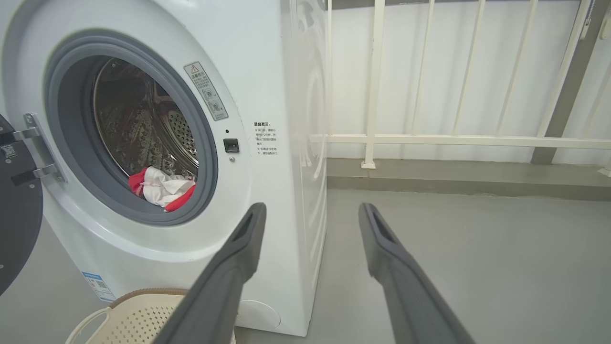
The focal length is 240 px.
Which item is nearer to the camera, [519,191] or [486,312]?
[486,312]

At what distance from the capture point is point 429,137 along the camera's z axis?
3.437ft

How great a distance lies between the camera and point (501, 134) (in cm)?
102.9

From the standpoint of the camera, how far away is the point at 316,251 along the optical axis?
1.913 ft

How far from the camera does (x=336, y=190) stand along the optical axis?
3.593ft

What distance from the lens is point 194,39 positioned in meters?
0.29

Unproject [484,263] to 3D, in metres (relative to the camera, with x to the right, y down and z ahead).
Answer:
(0.521, 0.276, 0.652)

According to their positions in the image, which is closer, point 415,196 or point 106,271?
point 106,271

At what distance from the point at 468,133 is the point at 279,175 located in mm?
1115

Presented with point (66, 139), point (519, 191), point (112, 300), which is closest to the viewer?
point (66, 139)

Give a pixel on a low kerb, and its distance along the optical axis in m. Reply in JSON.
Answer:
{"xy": [458, 179], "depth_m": 1.004}

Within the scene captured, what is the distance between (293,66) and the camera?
308 millimetres

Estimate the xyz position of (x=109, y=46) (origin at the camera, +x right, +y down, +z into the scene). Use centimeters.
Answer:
(-26.8, -16.6, 31.2)

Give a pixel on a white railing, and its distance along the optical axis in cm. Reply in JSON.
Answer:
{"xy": [458, 140], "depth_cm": 103.7}

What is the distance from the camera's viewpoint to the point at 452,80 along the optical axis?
1.00m

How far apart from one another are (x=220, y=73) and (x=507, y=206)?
3.659ft

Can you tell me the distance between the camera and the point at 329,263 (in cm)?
69.9

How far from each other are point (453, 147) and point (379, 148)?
1.183 feet

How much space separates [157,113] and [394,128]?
980 millimetres
